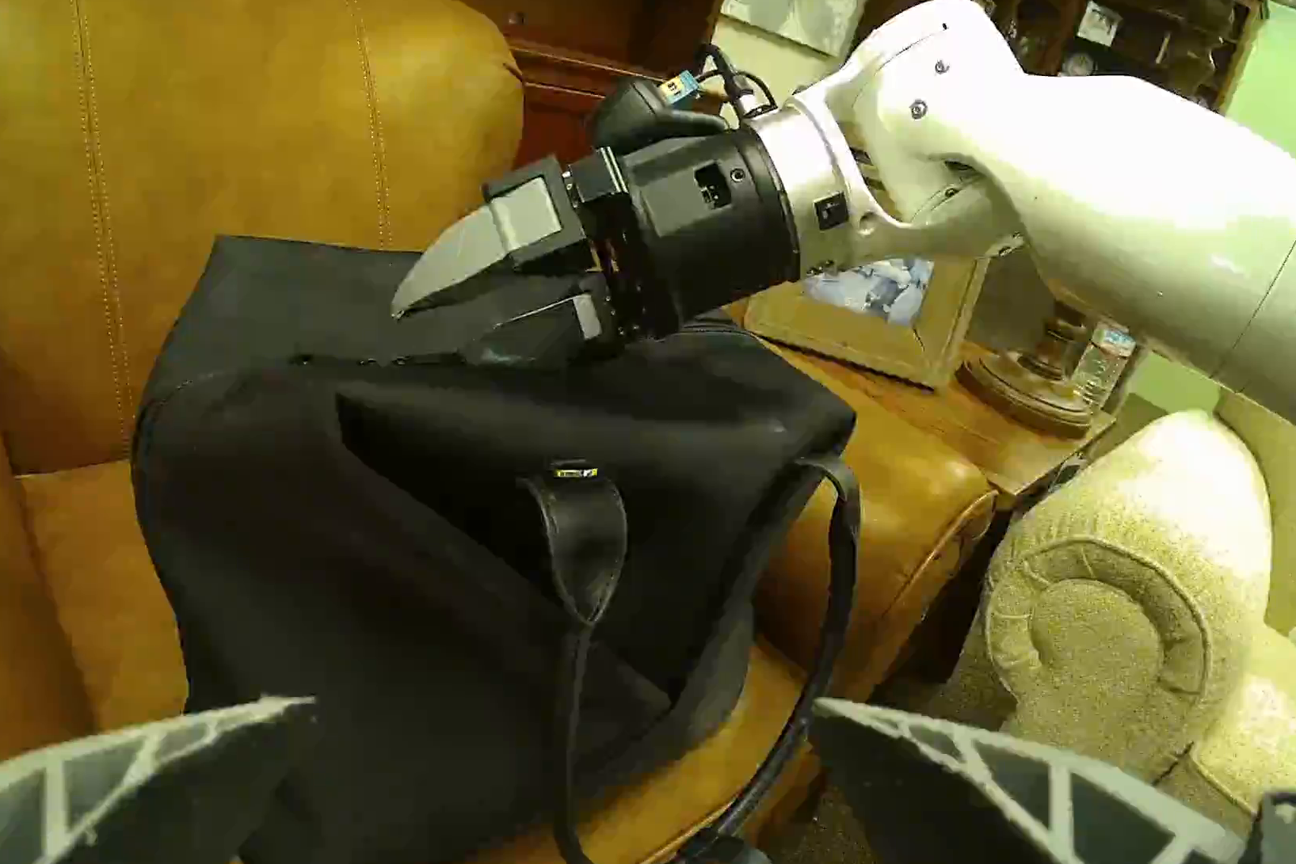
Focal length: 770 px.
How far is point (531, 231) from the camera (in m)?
0.303
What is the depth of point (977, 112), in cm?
27.9
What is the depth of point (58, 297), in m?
0.626
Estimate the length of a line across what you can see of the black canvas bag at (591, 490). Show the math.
Real size ≈ 35.4 cm
Endpoints: (169, 600), (852, 423)
Apparent size = √((852 - 169)² + (600 - 423)²) = 706 px
